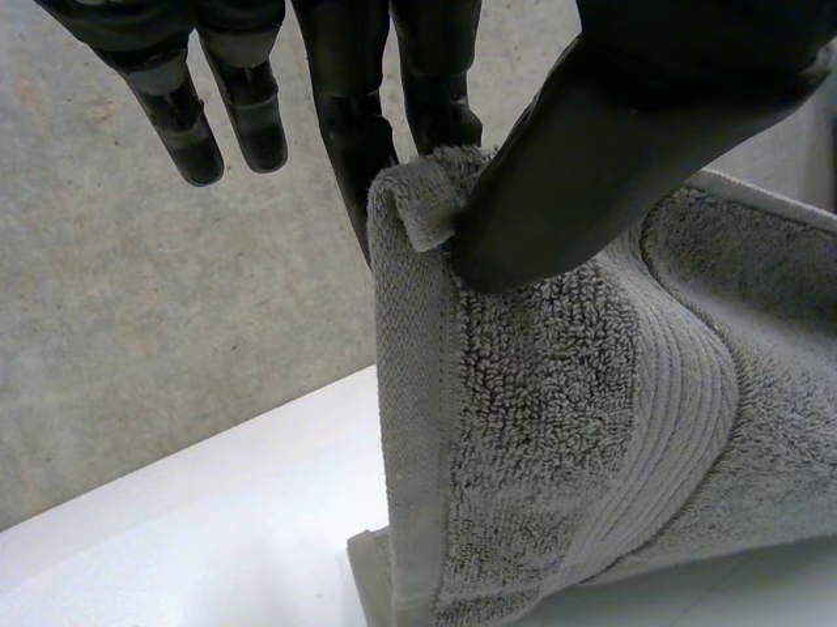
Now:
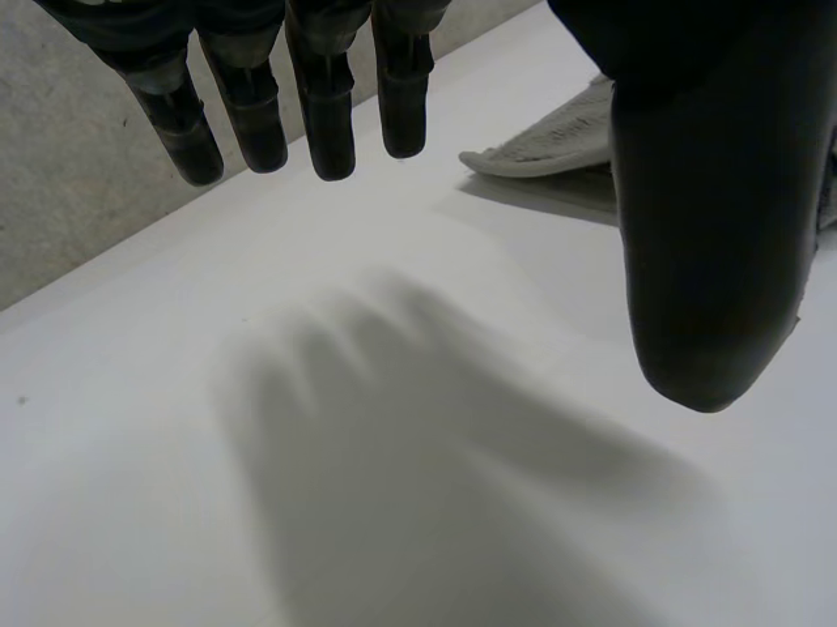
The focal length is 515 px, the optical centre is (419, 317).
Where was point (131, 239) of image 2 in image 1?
[214, 439]
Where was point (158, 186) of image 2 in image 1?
[246, 396]
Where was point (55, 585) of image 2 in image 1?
out of view
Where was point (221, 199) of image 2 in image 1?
[296, 420]
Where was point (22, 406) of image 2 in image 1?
out of view
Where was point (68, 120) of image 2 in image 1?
[194, 344]
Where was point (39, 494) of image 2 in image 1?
out of view
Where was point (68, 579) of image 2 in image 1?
out of view
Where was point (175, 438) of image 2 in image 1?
out of view
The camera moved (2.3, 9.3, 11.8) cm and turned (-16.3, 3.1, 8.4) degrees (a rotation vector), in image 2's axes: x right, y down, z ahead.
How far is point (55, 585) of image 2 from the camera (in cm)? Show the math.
In image 1: out of view, so can't triangulate
Depth ≈ 16.3 cm
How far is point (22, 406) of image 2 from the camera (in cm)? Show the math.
In image 1: out of view, so can't triangulate
Depth ≈ 26.2 cm
